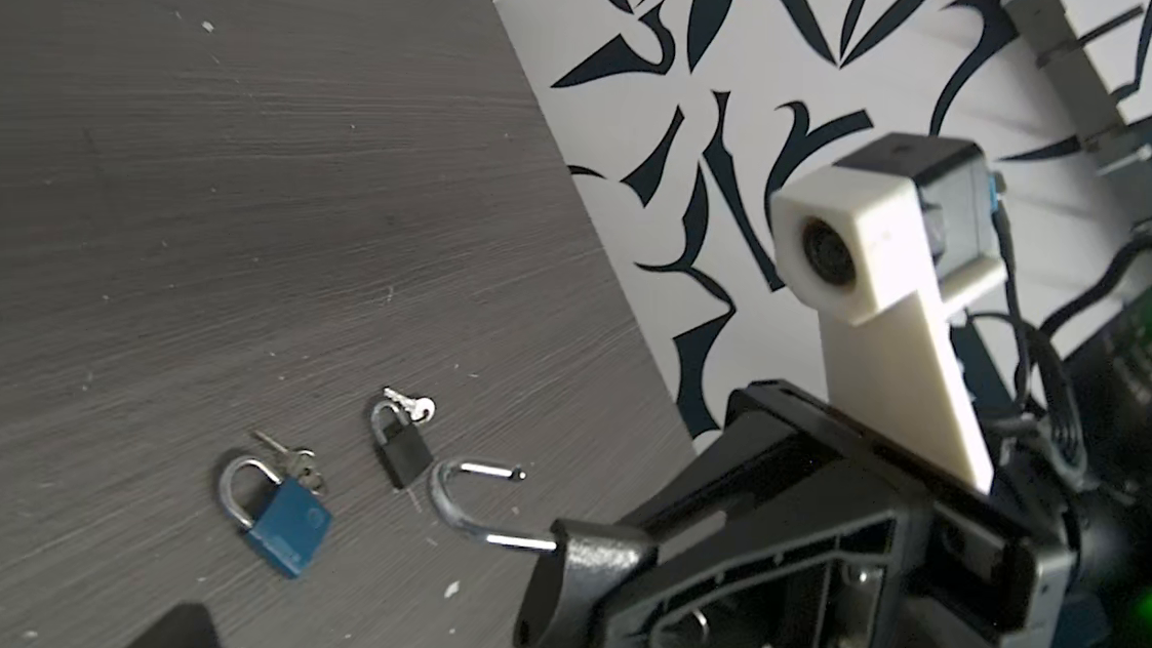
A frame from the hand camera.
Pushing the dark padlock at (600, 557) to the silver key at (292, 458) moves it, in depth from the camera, farther
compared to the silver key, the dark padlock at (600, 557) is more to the right in this shot.
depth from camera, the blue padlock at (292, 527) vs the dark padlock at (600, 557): farther
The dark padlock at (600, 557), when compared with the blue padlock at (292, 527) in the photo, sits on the right.
